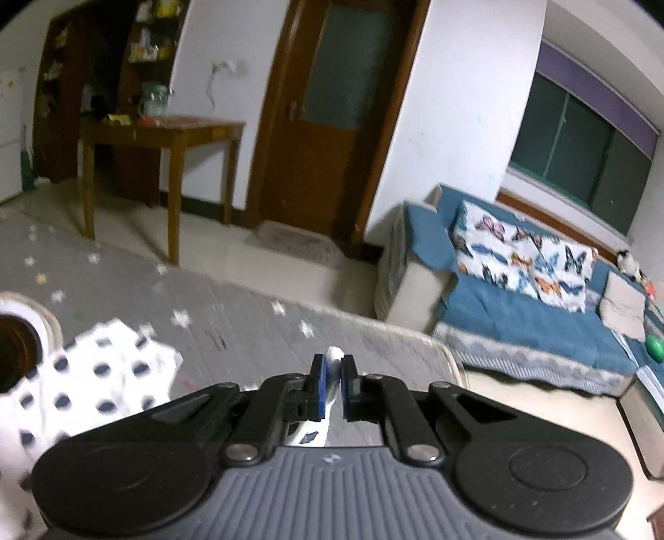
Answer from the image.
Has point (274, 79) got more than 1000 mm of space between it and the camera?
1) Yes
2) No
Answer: 1) Yes
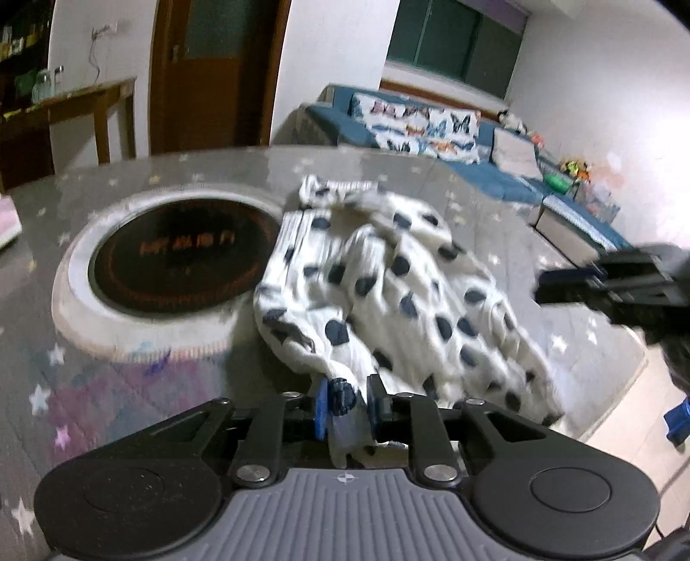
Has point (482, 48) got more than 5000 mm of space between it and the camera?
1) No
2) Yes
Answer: 1) No
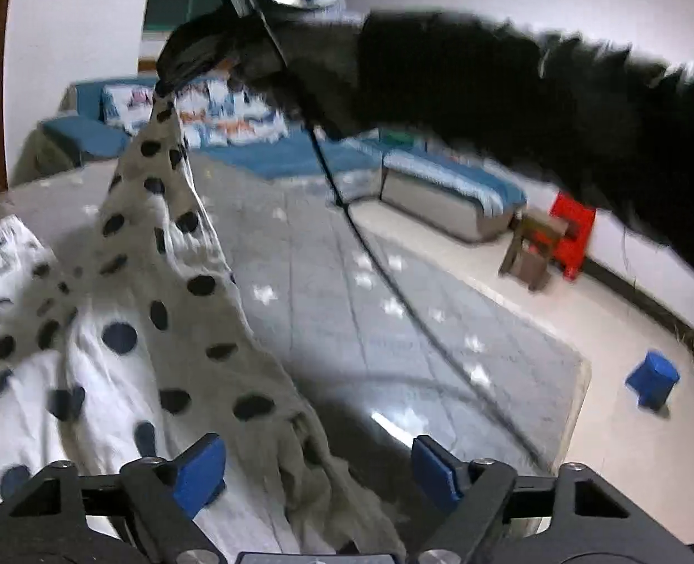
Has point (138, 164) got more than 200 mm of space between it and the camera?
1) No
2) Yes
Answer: 2) Yes
